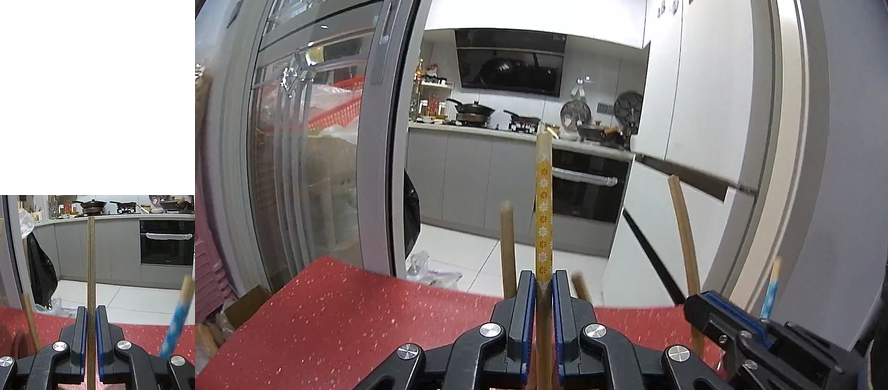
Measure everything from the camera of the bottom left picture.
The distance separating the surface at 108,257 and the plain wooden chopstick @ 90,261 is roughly 1803mm.
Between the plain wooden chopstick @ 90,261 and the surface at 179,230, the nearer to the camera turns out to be the plain wooden chopstick @ 90,261.
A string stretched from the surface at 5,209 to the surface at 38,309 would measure 509mm.
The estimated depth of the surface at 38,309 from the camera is 810mm.
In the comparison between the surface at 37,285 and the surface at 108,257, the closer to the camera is the surface at 37,285.
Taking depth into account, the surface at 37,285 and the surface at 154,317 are 968mm apart.
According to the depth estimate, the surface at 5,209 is 414mm from the camera.
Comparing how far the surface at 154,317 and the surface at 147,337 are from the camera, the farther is the surface at 154,317.
